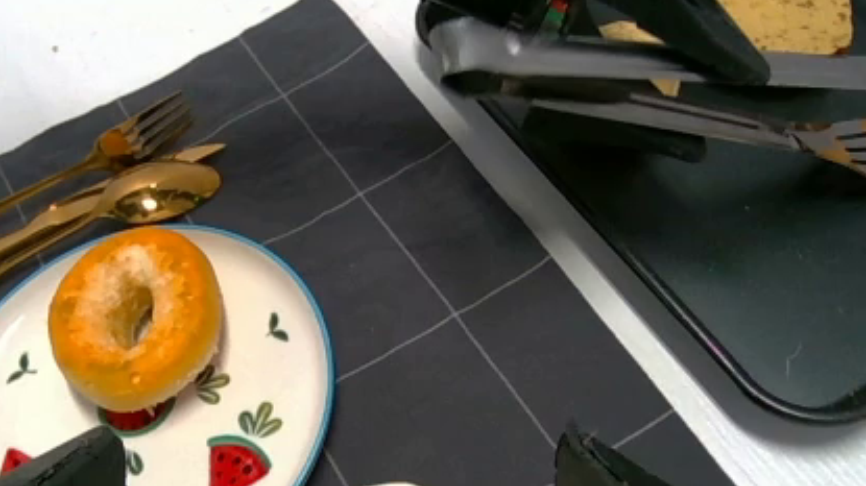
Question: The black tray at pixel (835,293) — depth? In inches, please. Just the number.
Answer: 14.7

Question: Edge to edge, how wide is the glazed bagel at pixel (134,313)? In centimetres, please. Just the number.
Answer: 8.4

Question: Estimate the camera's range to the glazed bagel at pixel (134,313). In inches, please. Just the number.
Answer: 15.9

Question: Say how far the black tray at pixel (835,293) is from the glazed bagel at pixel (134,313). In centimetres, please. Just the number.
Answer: 33.3

